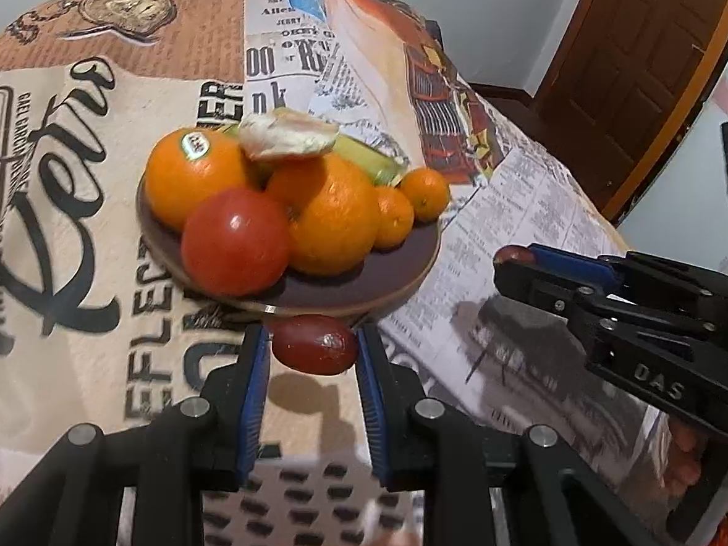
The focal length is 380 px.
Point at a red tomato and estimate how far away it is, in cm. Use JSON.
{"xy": [235, 242], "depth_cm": 15.1}
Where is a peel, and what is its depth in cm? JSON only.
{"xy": [287, 137], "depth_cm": 14.8}
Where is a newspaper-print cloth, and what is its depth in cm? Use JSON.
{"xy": [5, 212], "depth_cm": 17.7}
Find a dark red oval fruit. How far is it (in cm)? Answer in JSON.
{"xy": [314, 345], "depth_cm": 11.3}
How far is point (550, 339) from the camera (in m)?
0.217
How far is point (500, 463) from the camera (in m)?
0.062
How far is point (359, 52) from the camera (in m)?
0.402
